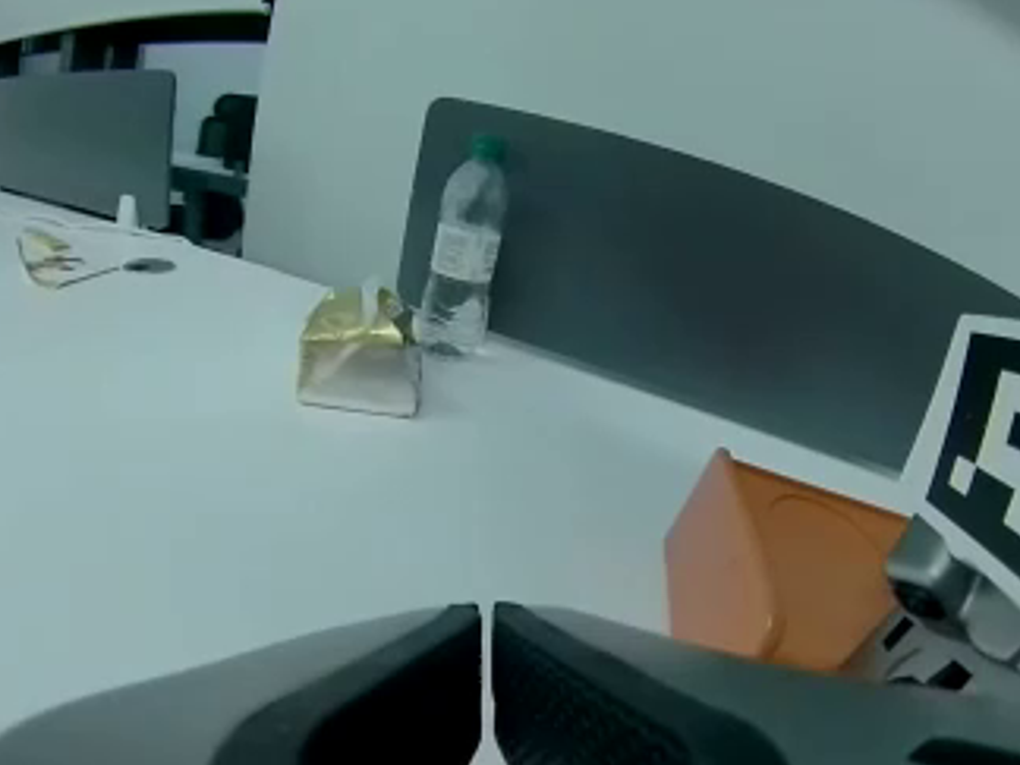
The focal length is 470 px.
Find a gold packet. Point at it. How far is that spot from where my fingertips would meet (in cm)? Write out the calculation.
Where the fingertips would meet: at (515, 588), depth ≈ 11.0 cm
Gold packet: at (363, 354), depth ≈ 34.4 cm
Ahead = object depth - fingertip depth = 34.4 - 11.0 = 23.4 cm
Right of the fingertips ≈ -9.6 cm
Down from the fingertips ≈ -6.4 cm
Distance = √(ahead² + right² + down²) = √(23.4² + (-9.6)² + (-6.4)²) = 26.1 cm
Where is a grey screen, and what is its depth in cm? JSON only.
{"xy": [788, 297], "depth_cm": 42.9}
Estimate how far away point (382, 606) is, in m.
0.22
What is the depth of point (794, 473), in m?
0.42
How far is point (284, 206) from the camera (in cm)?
86.5
